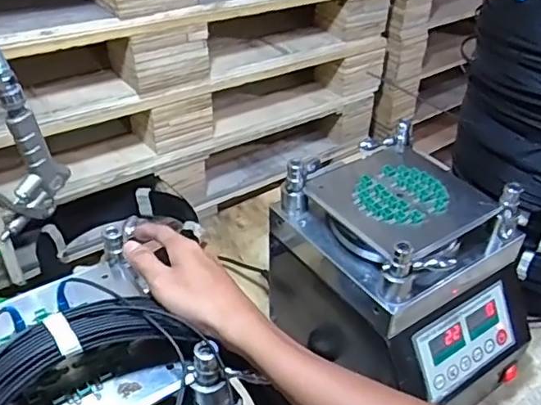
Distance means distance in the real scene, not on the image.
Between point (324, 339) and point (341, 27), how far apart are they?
2.226 feet

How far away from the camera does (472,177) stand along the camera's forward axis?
2.601ft

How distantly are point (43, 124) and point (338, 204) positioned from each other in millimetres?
527

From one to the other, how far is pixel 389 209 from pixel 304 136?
73.6 cm

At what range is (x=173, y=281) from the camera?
447 millimetres

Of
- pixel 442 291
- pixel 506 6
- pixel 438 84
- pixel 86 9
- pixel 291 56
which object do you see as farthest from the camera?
pixel 438 84

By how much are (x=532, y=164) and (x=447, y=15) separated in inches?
29.31

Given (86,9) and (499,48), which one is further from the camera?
(86,9)

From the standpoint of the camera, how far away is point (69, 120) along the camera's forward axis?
932mm

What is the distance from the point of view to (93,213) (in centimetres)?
103.8

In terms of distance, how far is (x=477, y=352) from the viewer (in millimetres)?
637

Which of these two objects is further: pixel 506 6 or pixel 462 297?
pixel 506 6

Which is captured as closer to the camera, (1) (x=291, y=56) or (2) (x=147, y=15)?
(2) (x=147, y=15)

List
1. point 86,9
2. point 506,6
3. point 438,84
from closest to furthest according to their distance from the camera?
point 506,6 < point 86,9 < point 438,84

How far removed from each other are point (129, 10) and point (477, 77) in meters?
0.52

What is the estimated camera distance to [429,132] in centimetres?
158.7

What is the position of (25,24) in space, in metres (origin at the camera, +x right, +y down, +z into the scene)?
(-0.344, -0.248, 0.840)

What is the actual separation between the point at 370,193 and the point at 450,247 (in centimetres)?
11.1

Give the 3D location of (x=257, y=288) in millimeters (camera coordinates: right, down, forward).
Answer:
(-20, 142, 908)

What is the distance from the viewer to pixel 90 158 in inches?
40.59

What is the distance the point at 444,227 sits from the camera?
61.0cm

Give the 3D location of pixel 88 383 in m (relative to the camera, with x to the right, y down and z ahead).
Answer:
(-0.143, 0.142, 0.437)

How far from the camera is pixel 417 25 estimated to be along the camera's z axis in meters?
1.30
